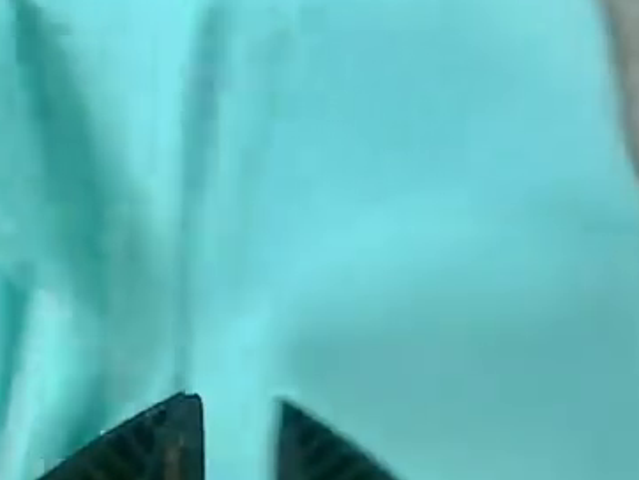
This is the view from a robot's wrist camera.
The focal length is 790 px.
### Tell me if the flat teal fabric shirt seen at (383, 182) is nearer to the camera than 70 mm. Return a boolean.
False

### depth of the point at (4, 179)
Approximately 141 mm.

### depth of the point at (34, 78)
The point at (34, 78) sits about 134 mm away.

